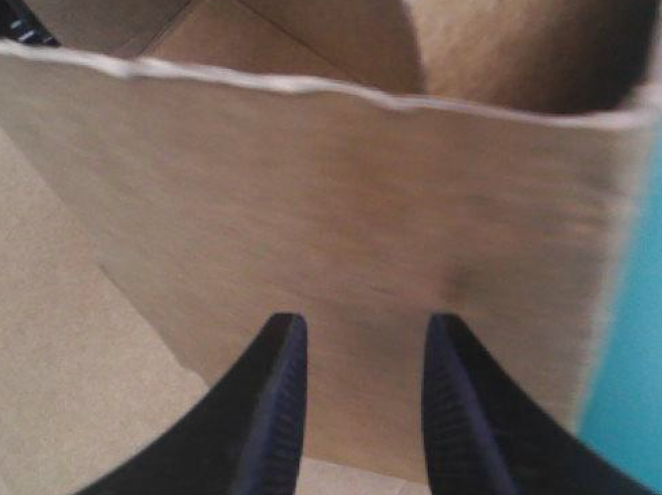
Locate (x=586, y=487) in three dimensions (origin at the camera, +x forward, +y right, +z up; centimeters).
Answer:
(7.1, 2.6, -2.5)

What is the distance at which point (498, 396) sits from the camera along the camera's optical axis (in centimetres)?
9.1

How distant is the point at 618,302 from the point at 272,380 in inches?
7.79

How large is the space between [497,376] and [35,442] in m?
0.317

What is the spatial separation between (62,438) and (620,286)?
0.269m

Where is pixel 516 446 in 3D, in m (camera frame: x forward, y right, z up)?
(0.080, 0.022, -0.023)

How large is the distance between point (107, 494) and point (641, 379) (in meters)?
0.224

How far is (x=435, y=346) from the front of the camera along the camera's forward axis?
0.109 meters

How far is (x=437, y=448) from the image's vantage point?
0.352 feet

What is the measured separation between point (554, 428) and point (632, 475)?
18.6cm

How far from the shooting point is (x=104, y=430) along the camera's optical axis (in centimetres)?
33.6

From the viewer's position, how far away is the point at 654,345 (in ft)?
0.811

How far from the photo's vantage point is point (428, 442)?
0.115m

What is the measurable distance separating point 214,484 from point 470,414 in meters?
0.034

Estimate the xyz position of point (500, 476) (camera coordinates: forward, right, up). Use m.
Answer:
(0.073, 0.018, -0.024)

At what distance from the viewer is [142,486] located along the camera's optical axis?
7.1cm

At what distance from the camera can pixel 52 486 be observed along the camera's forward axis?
1.124 ft

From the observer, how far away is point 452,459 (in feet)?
0.320
